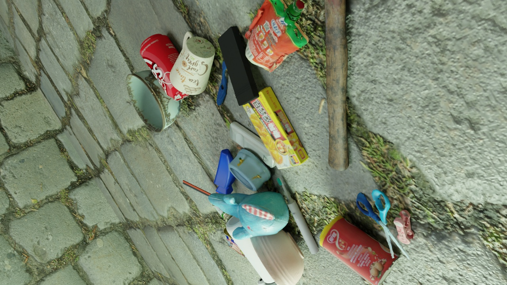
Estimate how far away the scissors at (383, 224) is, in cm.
58.1
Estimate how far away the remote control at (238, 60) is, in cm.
66.2
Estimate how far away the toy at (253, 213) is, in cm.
78.3
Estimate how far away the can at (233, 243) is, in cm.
101.5
